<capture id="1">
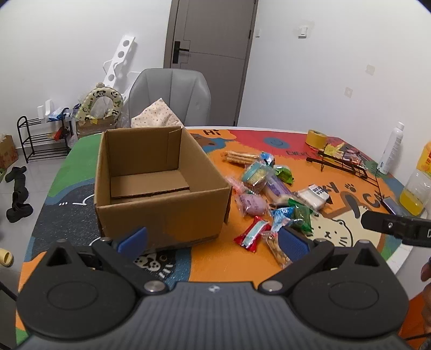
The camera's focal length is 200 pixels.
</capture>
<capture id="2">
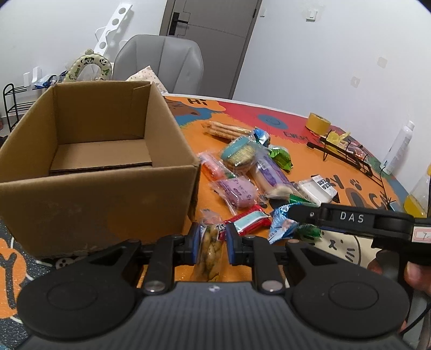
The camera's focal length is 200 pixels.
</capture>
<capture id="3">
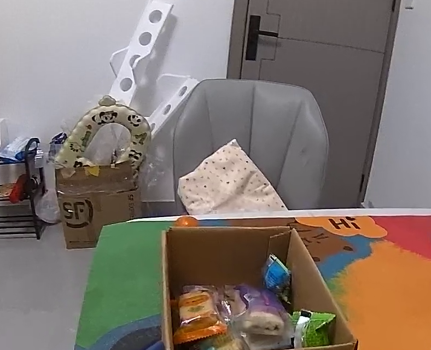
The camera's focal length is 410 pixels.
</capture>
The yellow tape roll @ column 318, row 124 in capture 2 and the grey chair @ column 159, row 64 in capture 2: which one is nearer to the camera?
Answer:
the yellow tape roll
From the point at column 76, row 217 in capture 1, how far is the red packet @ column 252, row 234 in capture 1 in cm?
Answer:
around 28.5 cm
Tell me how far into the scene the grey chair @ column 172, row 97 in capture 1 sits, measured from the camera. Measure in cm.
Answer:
around 109.9 cm
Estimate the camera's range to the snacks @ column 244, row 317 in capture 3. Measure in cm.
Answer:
around 36.8 cm
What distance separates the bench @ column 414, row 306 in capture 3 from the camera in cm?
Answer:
around 48.5 cm
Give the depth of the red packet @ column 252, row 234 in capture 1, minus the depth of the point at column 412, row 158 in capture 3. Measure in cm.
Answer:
-154.0 cm
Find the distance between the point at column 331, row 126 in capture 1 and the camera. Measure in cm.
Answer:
around 101.5 cm
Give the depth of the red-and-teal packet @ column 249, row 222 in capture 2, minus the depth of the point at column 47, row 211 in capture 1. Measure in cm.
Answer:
-5.6 cm
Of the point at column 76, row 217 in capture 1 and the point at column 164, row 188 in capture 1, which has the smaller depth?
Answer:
the point at column 76, row 217 in capture 1
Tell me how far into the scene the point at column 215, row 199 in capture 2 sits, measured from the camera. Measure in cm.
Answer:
around 25.2 cm
